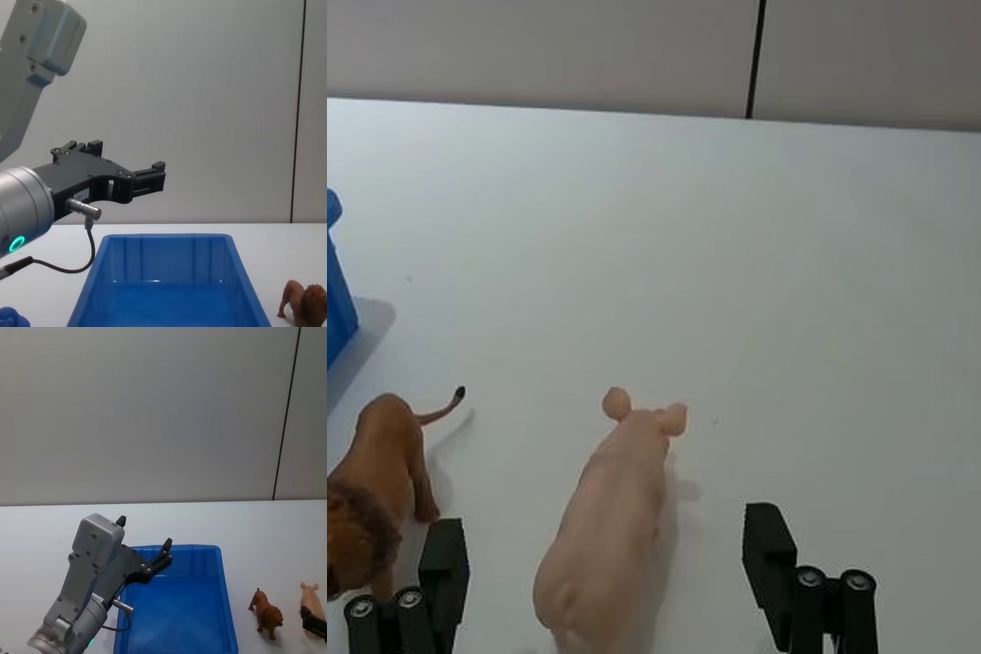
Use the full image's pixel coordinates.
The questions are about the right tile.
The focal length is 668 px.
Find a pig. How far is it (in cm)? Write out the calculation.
Location: (615, 503)
Opposite edges: (567, 506), (655, 541)
Size in pixels = sqrt((655 - 567)^2 + (541 - 506)^2) = 95 px
Physical size ≈ 3.0 cm
Depth = focal length * physical size / size in pixels = 668 * 3.0 / 95 = 21.1 cm
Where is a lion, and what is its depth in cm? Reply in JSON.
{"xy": [361, 499], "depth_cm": 19.2}
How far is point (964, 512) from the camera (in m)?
0.25
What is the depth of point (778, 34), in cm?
44.1
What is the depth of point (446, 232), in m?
0.40
